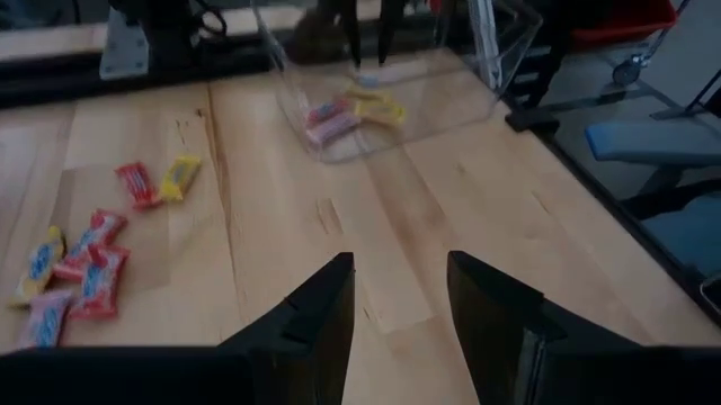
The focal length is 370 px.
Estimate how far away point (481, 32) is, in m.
0.453
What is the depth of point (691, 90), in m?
2.057
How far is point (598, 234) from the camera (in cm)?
32.0
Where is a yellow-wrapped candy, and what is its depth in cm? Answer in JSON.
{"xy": [178, 176], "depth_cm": 32.8}
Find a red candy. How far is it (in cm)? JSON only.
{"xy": [96, 307], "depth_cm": 24.8}
